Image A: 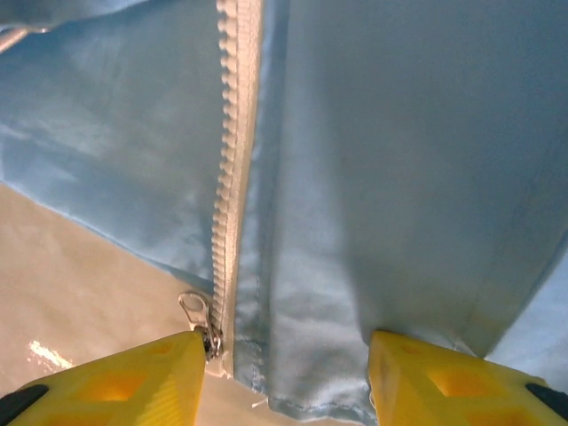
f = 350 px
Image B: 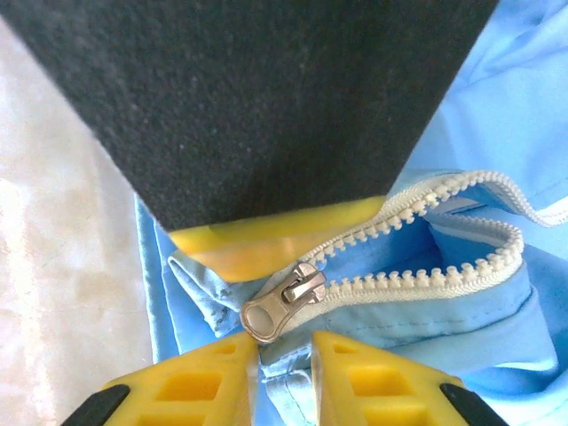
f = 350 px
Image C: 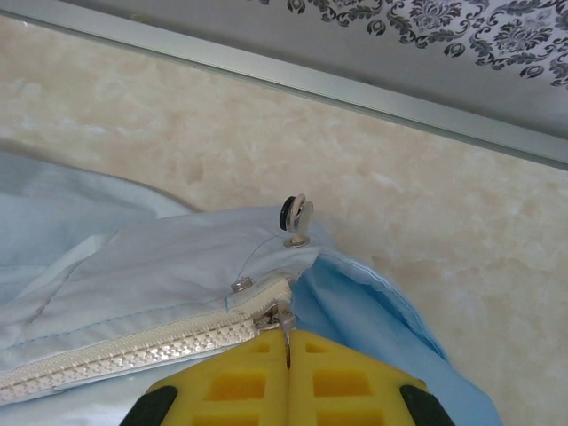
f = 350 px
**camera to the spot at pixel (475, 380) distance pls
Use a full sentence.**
The distance between the lens and the spot at pixel (475, 380) is 26.2 cm.

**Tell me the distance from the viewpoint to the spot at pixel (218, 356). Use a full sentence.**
In camera coordinates, the spot at pixel (218, 356) has a depth of 7.6 cm.

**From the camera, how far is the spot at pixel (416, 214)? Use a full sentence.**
The depth of the spot at pixel (416, 214) is 27.7 cm.

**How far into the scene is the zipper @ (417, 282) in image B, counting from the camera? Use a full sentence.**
From the look of it, the zipper @ (417, 282) in image B is 8.6 cm from the camera.

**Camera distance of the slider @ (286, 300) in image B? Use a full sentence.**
From the lens, the slider @ (286, 300) in image B is about 8.7 cm away.

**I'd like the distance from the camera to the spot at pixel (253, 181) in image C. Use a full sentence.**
The depth of the spot at pixel (253, 181) in image C is 27.1 cm.

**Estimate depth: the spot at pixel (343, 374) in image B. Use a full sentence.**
The camera's distance to the spot at pixel (343, 374) in image B comes out to 6.8 cm.

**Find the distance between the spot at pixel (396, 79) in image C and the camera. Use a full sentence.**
Along the camera's viewing axis, the spot at pixel (396, 79) in image C is 29.9 cm out.

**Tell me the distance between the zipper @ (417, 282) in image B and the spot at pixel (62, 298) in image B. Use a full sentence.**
The spot at pixel (62, 298) in image B lies at a distance from the zipper @ (417, 282) in image B of about 12.7 cm.

